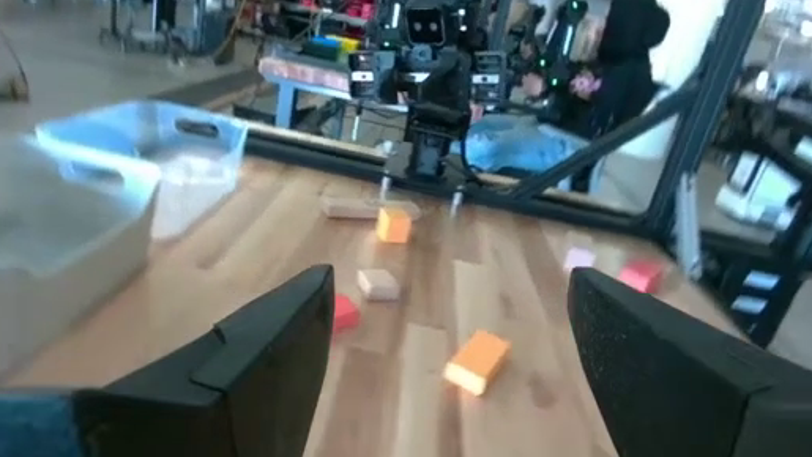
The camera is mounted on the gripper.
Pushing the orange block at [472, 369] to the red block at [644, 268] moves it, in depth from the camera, farther
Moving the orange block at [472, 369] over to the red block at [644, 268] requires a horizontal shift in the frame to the right.
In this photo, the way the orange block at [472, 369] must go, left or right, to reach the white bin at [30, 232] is left.
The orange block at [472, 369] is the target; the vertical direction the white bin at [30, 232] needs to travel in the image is down.
